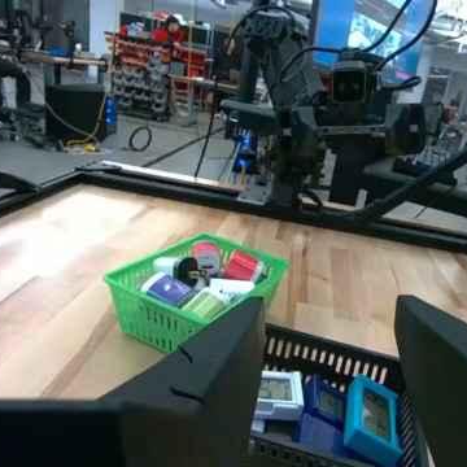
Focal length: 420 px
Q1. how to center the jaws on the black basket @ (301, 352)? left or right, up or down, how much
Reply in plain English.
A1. For the TCP to aim directly at the black basket @ (301, 352), the required in-plane correction is 0.6 cm to the left and 14.3 cm down.

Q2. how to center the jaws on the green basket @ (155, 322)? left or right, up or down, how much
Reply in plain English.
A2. For the TCP to aim directly at the green basket @ (155, 322), the required in-plane correction is 12.6 cm to the left and 12.8 cm down.

